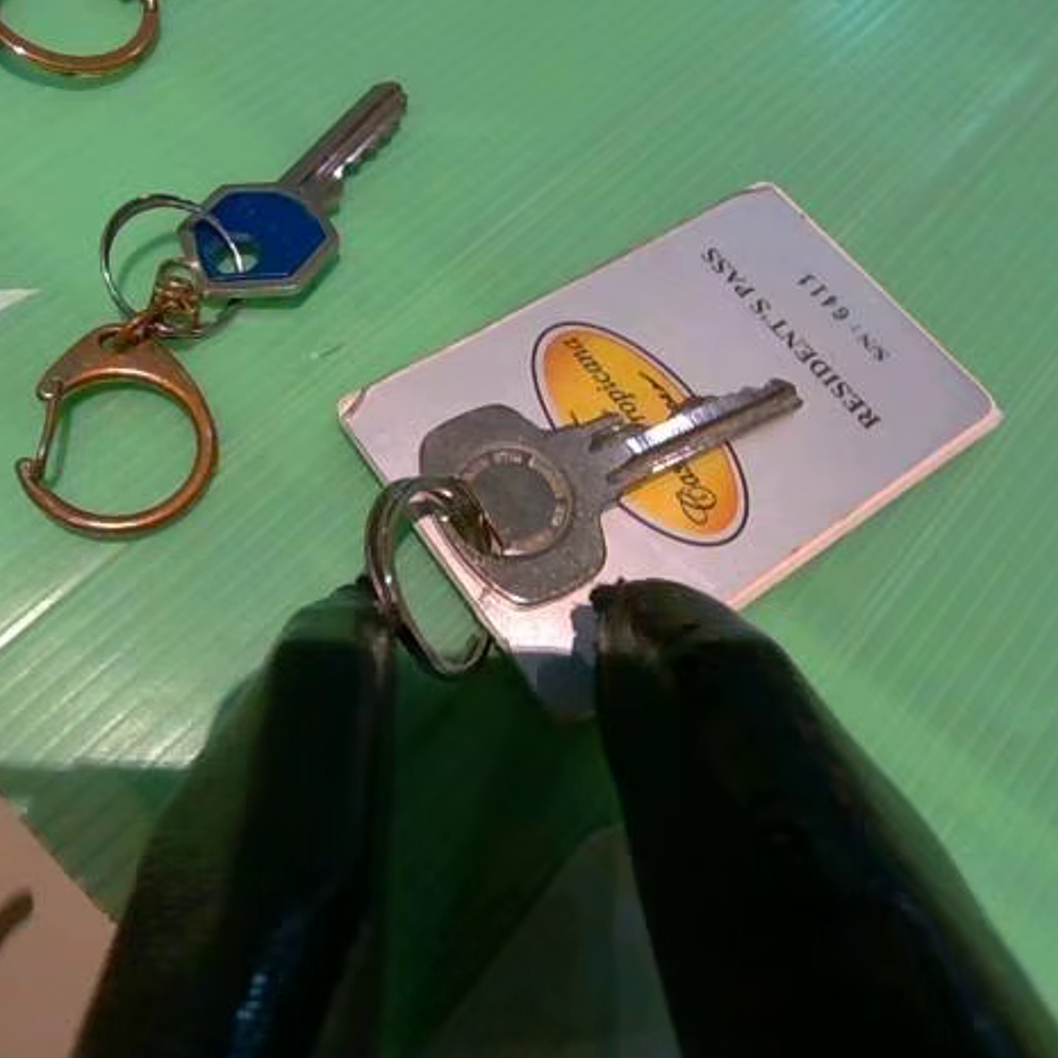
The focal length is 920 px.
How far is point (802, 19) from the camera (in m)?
0.170
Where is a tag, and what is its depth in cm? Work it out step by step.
Location: (742, 299)
Edges: (594, 271), (761, 590)
Span in pixels = √((761 - 594)² + (590 - 271)²) = 360 px
Physical span ≈ 5.3 cm
Distance = focal length · physical span / span in pixels = 920 · 5.3 / 360 = 13.5 cm
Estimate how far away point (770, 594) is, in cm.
12.2
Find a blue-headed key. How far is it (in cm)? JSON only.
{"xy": [278, 221], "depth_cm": 13.2}
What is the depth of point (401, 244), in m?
0.136
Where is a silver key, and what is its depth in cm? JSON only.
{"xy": [542, 483], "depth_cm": 11.9}
